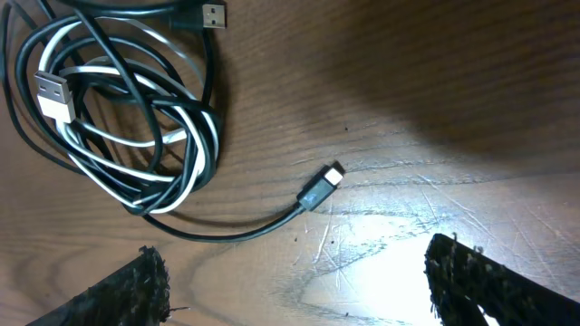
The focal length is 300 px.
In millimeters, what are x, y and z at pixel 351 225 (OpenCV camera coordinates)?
(34, 34, 159)

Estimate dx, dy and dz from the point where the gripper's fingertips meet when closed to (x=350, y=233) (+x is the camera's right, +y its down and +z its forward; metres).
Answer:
(0.034, 0.004, 0.065)

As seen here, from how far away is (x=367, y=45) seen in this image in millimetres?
137

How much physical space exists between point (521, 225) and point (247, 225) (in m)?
0.14

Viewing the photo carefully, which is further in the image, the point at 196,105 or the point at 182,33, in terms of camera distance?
the point at 182,33

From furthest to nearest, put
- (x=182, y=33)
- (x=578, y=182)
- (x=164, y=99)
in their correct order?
1. (x=182, y=33)
2. (x=164, y=99)
3. (x=578, y=182)

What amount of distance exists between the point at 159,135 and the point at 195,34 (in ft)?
0.21

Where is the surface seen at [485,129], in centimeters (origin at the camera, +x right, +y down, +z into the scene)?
(8.4, -1.4, 12.4)

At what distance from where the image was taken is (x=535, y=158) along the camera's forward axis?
0.12m

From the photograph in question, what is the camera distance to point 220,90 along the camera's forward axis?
17.7cm

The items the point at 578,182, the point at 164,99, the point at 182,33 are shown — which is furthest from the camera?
the point at 182,33

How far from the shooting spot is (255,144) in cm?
17.5

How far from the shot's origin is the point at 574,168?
0.11 meters

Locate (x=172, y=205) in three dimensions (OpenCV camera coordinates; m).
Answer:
(-0.074, 0.028, 0.189)

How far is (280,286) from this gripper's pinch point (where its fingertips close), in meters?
0.10

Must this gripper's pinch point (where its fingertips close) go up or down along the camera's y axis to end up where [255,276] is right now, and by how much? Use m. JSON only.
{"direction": "down", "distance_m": 0.042}

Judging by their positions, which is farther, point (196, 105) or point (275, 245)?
point (275, 245)

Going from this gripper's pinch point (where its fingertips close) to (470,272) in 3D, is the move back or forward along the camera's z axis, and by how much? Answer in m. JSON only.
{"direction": "back", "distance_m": 0.024}

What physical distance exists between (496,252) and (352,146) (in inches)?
3.16

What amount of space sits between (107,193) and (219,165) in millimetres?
126

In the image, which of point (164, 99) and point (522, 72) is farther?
point (164, 99)

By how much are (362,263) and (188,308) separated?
15.3cm

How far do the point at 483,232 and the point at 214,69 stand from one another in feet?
0.54

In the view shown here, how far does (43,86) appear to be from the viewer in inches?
6.31

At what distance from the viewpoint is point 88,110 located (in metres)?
0.24

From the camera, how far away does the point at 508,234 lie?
128mm

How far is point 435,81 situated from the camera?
0.421ft
